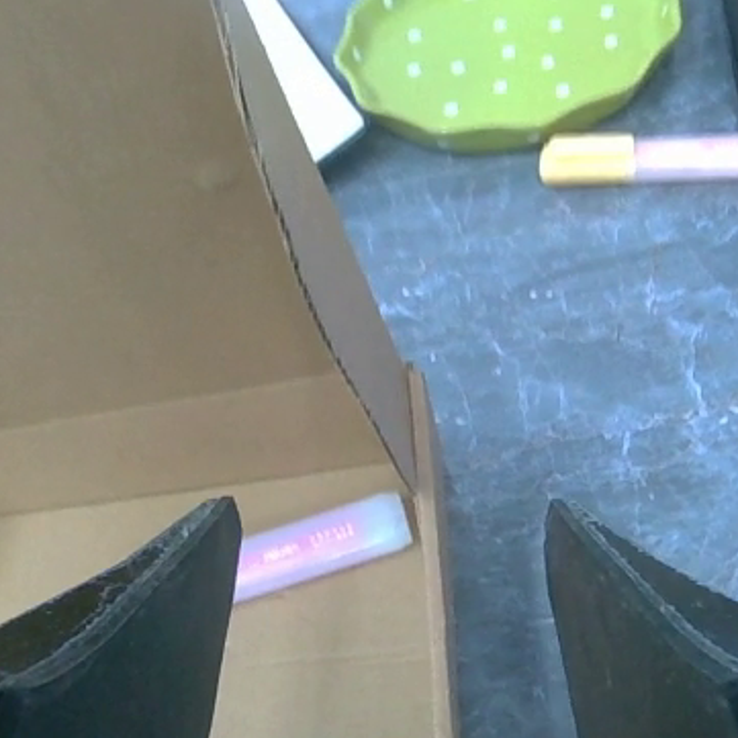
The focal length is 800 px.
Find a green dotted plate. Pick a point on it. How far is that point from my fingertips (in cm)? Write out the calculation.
Where the fingertips would meet: at (390, 518), depth ~ 14.9 cm
Green dotted plate: at (508, 41), depth ~ 46.0 cm
Forward = object depth - fingertip depth = 46.0 - 14.9 = 31.1 cm
Right of the fingertips ~ 6.4 cm
Down from the fingertips ~ -23.2 cm
Total distance = sqrt(forward**2 + right**2 + down**2) = sqrt(31.1**2 + 6.4**2 + (-23.2)**2) = 39.3 cm
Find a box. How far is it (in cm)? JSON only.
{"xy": [62, 297], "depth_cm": 21.9}
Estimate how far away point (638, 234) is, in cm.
37.3
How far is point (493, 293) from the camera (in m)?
0.371
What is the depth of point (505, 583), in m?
0.294
